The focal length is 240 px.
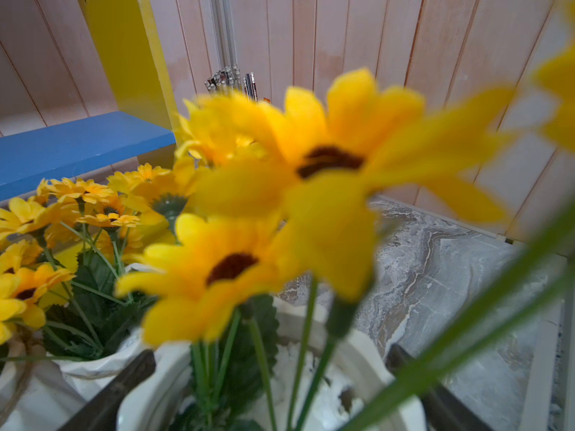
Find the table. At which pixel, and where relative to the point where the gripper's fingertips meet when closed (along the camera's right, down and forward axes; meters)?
[454, 261], offset (0.203, -0.001, 0.206)

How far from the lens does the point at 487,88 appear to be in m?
0.354

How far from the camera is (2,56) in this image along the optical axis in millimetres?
366

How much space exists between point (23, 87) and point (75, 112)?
2.92 inches

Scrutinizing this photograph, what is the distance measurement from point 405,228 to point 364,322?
164 mm

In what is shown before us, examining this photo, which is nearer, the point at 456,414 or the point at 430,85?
the point at 456,414

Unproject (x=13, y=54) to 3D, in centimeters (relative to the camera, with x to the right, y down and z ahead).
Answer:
(-45.6, -25.2, 37.4)

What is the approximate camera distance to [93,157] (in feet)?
0.720

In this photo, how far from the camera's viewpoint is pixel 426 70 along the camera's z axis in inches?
15.33

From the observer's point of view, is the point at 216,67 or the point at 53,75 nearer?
the point at 53,75

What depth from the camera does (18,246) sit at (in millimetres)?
114

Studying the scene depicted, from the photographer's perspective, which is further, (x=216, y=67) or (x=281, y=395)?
(x=216, y=67)

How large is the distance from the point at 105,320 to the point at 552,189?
0.528 m

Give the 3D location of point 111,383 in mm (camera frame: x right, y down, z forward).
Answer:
(-48, 43, 62)

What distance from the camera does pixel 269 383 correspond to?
0.073 m

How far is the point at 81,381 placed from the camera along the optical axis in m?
0.143

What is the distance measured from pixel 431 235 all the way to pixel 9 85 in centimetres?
70.6

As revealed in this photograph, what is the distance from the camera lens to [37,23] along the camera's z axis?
385mm
